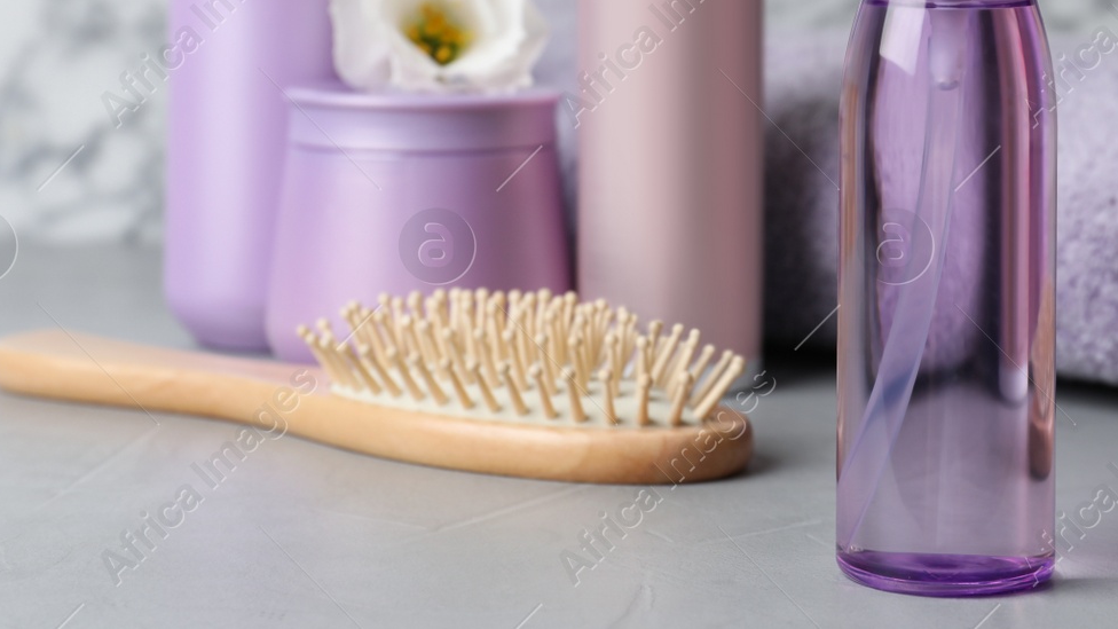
<question>Looking at this picture, how long is the jar lid, in inches?</question>
<answer>Roughly 2.7 inches</answer>
<question>From end to end, how long is the lilac cosmetic jar, in inches?</question>
<answer>Roughly 2.9 inches</answer>
<question>Please estimate how far the wooden hairbrush at pixel (442, 390) lies from the jar lid at pixel (422, 120). (Unit: inches)</question>
<answer>Roughly 3.2 inches</answer>
<question>Guess how far the white pump dispenser at pixel (669, 67) is from the lens. (Unit: inches)</question>
<answer>Roughly 26.0 inches</answer>
